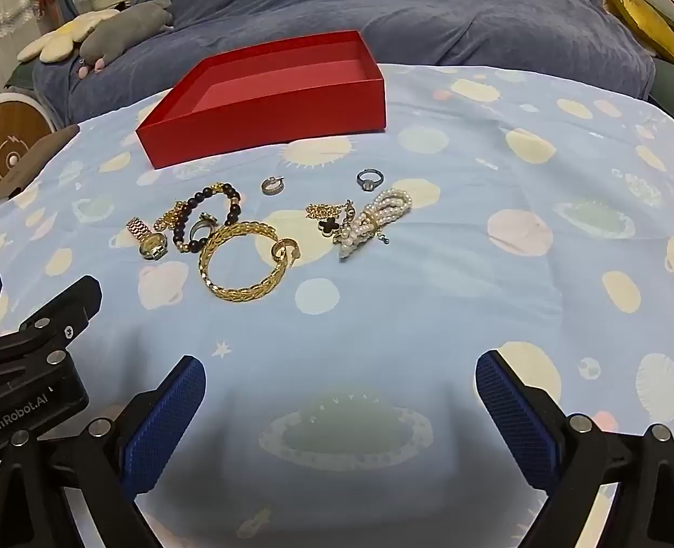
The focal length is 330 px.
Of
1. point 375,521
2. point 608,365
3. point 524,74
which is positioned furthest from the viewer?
point 524,74

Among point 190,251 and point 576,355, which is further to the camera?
point 190,251

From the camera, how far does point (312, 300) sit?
0.605 feet

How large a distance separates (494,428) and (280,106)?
280 mm

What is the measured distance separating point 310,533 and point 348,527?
0.054ft

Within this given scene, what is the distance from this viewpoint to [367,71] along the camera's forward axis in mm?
349

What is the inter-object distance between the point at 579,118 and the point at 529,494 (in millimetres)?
397

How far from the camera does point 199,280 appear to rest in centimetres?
20.1

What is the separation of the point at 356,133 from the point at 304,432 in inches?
9.94

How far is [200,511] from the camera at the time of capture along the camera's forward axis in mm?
115

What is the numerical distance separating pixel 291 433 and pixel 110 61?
134.6cm

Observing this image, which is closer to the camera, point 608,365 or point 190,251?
point 608,365

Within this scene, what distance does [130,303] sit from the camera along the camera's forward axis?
0.194 meters

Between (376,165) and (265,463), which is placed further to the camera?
(376,165)

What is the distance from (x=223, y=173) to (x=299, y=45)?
0.897 feet

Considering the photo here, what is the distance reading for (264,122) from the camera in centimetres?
27.3

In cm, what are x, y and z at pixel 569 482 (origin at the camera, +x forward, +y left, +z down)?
(4.6, -4.8, 4.4)

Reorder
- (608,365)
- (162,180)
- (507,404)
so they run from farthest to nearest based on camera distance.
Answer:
1. (162,180)
2. (608,365)
3. (507,404)

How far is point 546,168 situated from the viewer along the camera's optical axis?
0.233 meters

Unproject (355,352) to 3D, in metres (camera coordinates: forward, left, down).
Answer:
(0.163, -0.009, 0.039)

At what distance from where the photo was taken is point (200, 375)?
0.107 m

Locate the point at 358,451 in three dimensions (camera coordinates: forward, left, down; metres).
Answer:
(0.132, -0.009, 0.078)

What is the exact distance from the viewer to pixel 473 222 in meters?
0.207
